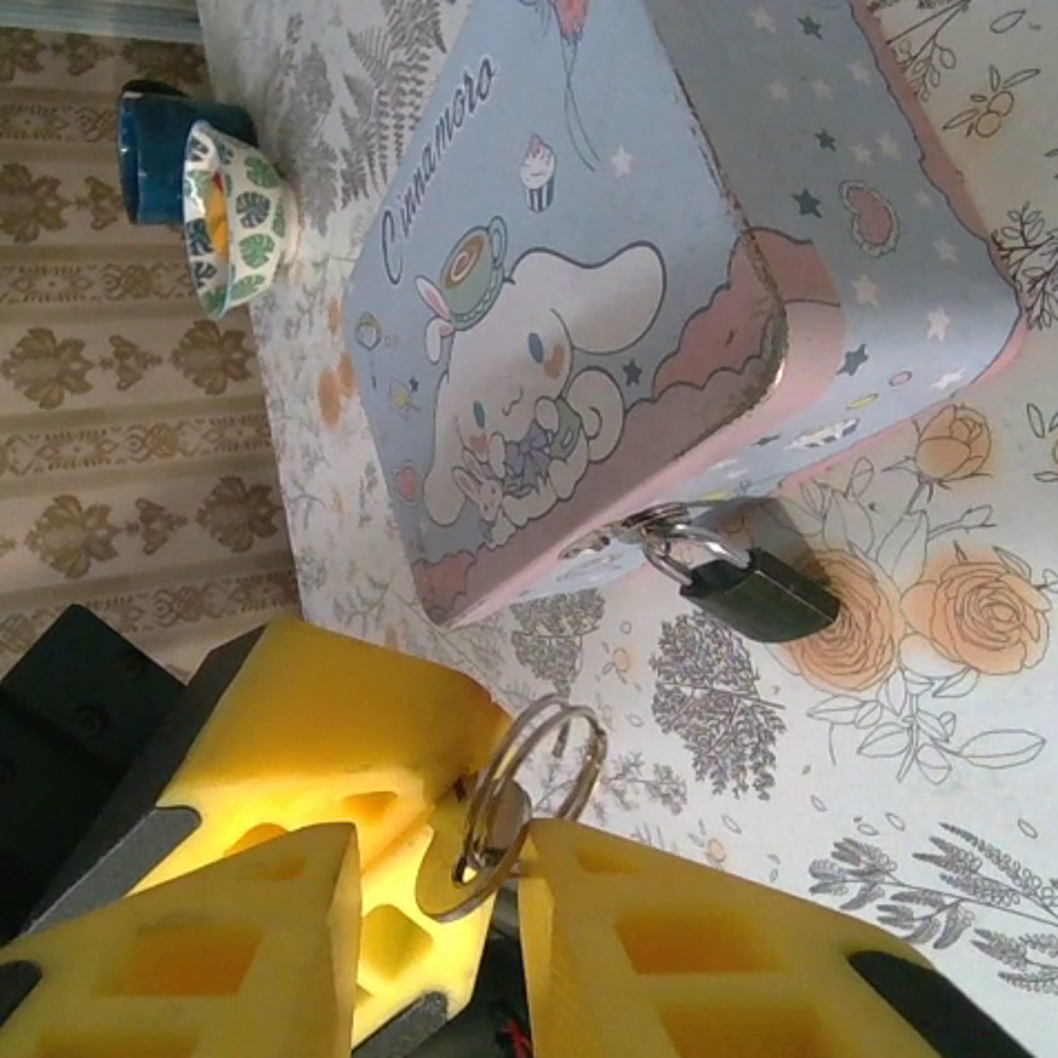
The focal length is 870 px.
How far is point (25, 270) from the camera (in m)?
0.713
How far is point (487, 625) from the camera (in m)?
0.414
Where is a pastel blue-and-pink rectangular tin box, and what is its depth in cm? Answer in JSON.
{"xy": [690, 247], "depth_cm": 16.0}
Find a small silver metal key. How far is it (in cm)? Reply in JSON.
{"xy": [472, 854], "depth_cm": 10.4}
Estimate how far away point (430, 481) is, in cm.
27.5
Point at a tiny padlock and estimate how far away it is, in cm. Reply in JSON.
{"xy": [754, 592], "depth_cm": 22.4}
